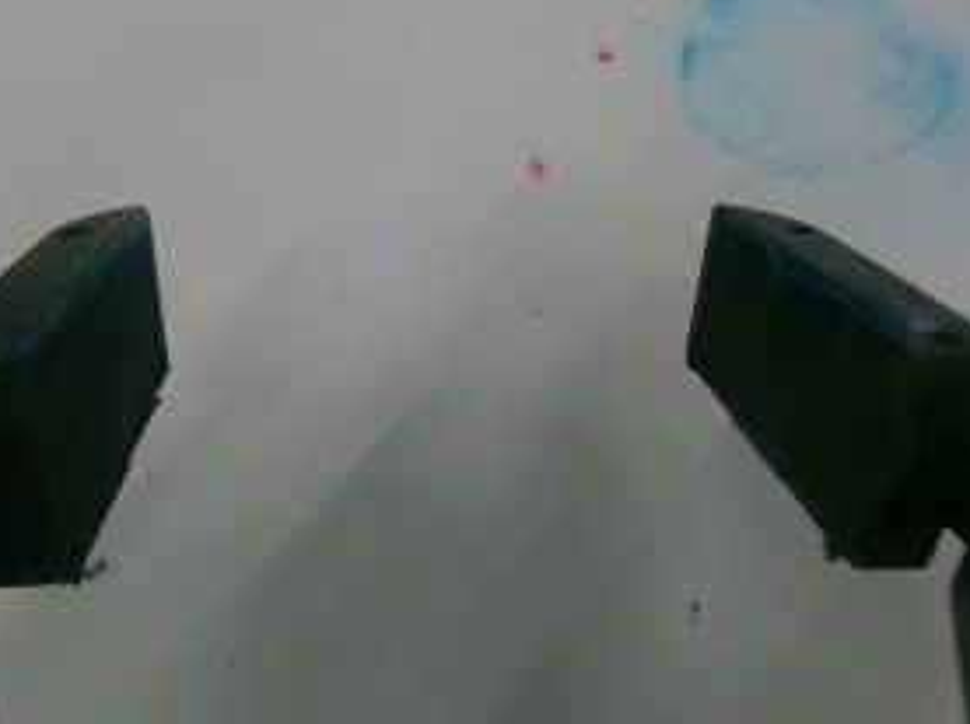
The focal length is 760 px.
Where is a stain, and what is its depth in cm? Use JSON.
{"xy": [817, 148], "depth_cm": 13.2}
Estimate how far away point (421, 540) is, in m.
0.118
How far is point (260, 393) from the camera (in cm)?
13.5
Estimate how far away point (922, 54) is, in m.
0.135
